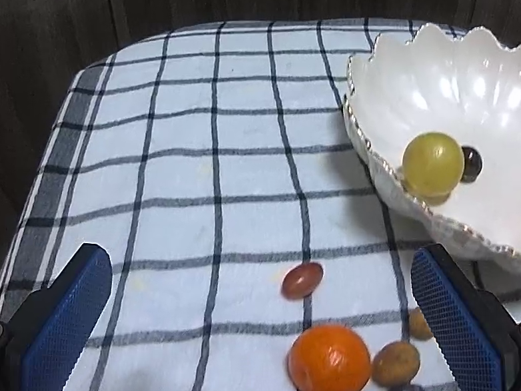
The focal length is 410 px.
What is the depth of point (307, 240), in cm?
27.6
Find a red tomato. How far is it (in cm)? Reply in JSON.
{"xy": [303, 280], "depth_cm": 23.9}
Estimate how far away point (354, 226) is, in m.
0.285
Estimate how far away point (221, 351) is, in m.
0.211
